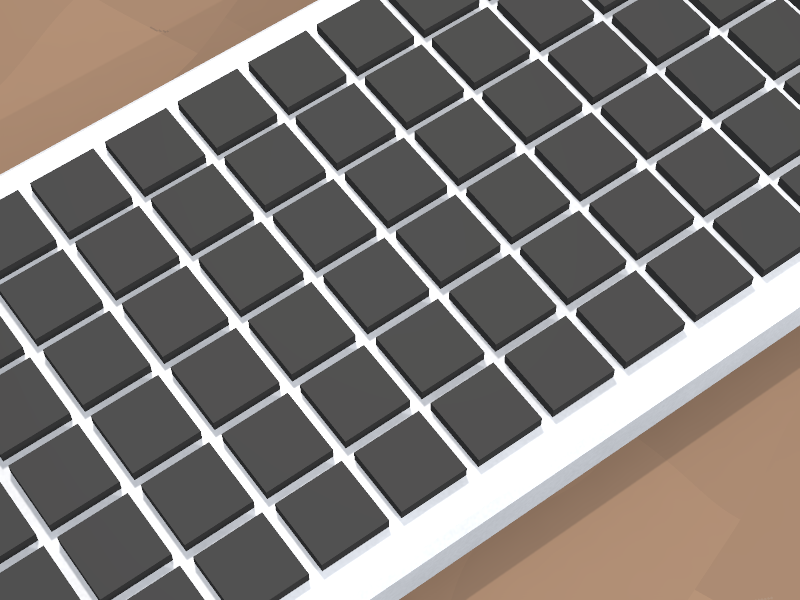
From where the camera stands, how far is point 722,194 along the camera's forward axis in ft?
1.297

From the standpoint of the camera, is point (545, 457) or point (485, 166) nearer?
point (545, 457)

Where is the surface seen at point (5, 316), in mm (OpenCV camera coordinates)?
(-83, 3, 382)

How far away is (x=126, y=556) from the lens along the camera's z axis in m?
0.350

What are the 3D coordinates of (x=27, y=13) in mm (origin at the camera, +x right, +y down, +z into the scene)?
(-91, -70, 444)

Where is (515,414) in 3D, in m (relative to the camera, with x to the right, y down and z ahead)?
(0.023, 0.023, 0.367)

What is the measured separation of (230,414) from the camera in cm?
36.8

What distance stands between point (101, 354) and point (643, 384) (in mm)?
111

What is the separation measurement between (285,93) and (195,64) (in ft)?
0.119

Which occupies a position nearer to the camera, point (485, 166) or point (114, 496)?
point (114, 496)

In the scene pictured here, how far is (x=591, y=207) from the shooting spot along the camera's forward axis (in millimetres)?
394

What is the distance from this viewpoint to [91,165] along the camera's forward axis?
0.399 metres

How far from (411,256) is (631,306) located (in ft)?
0.158

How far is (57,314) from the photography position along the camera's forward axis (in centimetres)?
37.9

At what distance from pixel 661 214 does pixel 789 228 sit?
0.090ft

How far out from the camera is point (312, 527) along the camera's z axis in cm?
35.4

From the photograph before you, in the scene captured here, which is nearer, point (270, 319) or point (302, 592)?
point (302, 592)

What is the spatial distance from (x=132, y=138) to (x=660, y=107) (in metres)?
0.118

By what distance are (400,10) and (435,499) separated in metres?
0.125

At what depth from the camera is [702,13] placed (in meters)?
0.426

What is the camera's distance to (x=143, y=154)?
1.314ft
